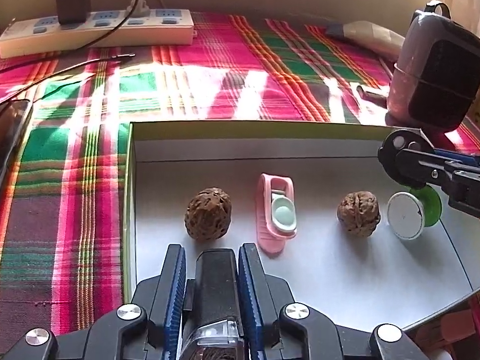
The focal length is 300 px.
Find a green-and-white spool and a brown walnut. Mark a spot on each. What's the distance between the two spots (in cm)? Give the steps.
Green-and-white spool: at (409, 213), depth: about 17.1 cm
Brown walnut: at (209, 213), depth: about 15.0 cm
Offset across the image: about 13.3 cm
Depth offset = 17.1 - 15.0 = 2.1 cm
Distance = sqrt(offset across the image^2 + depth offset^2) = sqrt(13.3^2 + 2.1^2) = 13.5 cm
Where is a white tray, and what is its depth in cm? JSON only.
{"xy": [335, 141], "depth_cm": 21.8}
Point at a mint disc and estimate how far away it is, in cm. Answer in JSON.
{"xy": [278, 213], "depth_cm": 16.2}
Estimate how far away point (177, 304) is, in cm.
8.9
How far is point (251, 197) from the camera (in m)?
0.195
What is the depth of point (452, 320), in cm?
12.0
